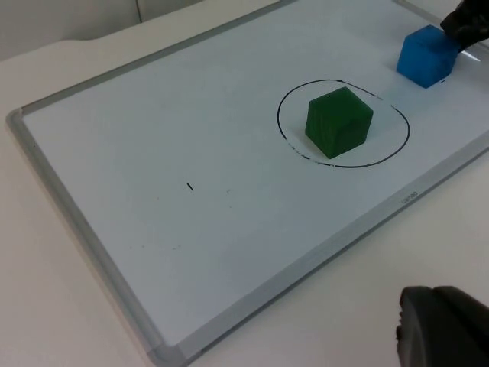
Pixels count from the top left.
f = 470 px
Operator: need width of the green cube at x=338, y=116
Measure in millimeters.
Robot: 72
Operator: Width across the blue cube at x=429, y=55, please. Measure in millimeters.
Robot: 72
